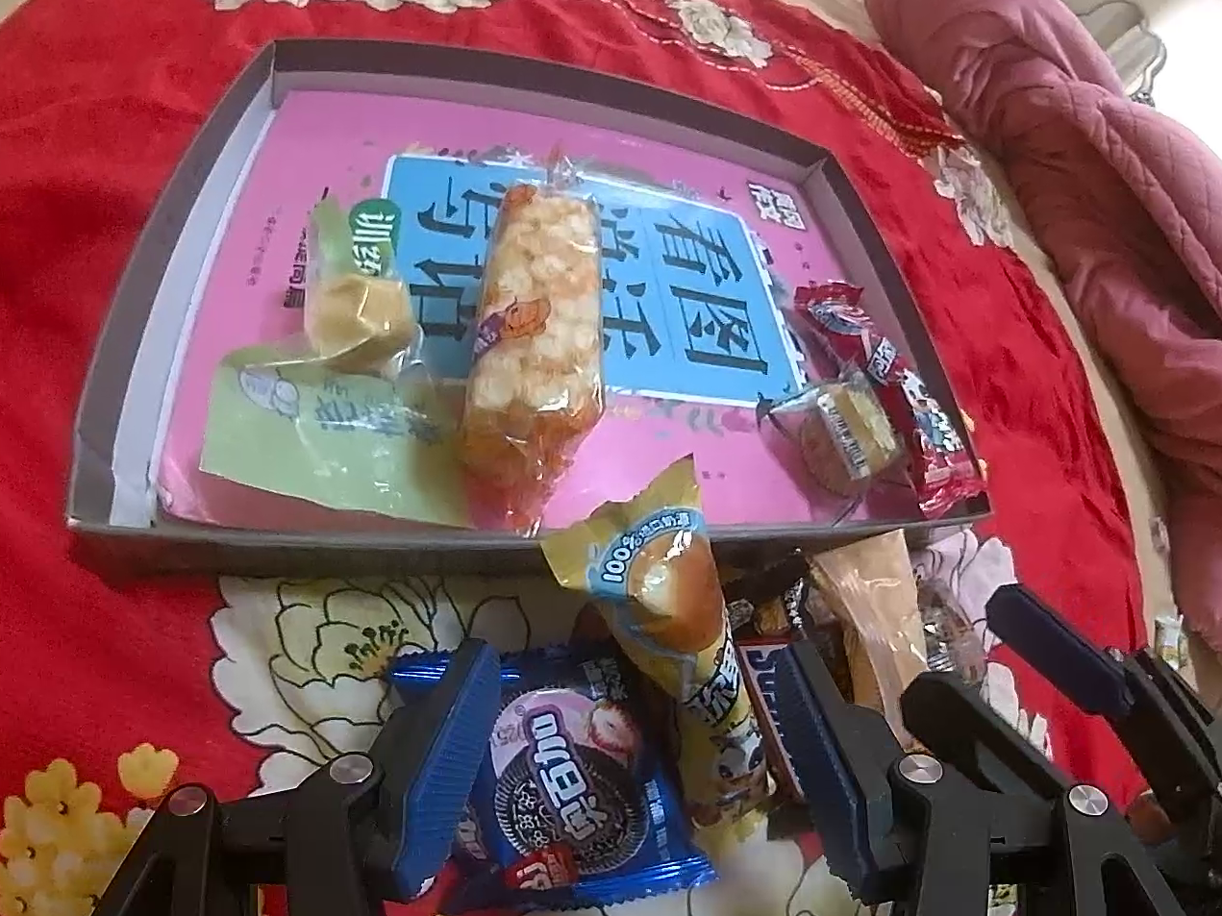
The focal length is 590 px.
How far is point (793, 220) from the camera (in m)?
0.286
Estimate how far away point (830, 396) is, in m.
0.203
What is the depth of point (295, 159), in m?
0.176
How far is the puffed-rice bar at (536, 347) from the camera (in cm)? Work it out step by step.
Physical span ≈ 3.0 cm
Edges: (477, 338), (600, 357)
Span in pixels = √((600 - 477)² + (357 - 338)²) = 124 px
Depth = focal length · physical span / span in pixels = 590 · 3.0 / 124 = 14.3 cm
